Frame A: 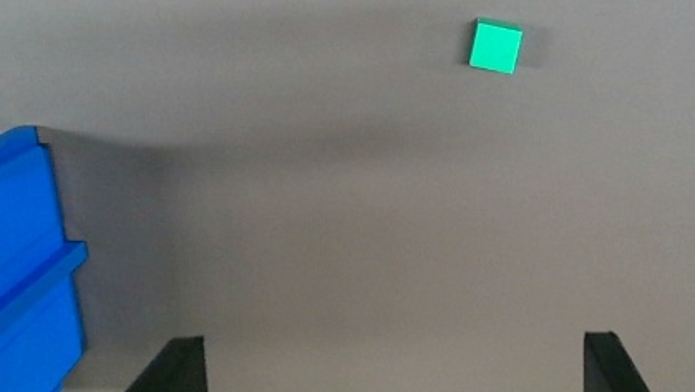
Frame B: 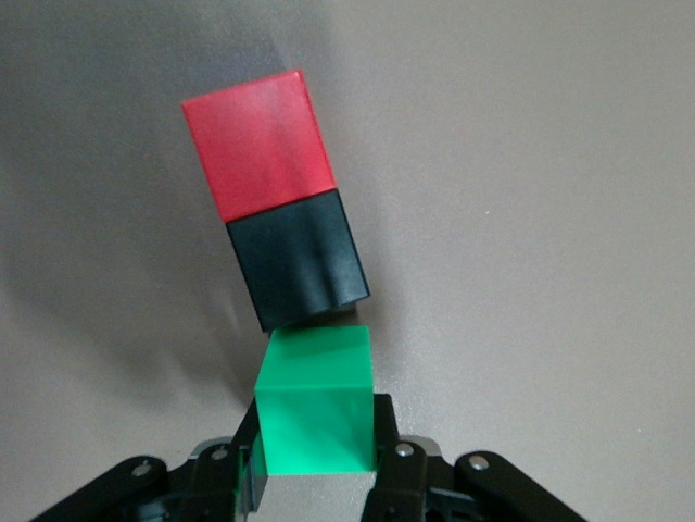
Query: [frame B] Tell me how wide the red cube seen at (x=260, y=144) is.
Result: 3.3 centimeters
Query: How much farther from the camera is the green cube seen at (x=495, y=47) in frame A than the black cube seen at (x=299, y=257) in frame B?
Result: 39.2 centimeters
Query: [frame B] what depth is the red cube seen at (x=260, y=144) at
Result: 11.4 centimeters
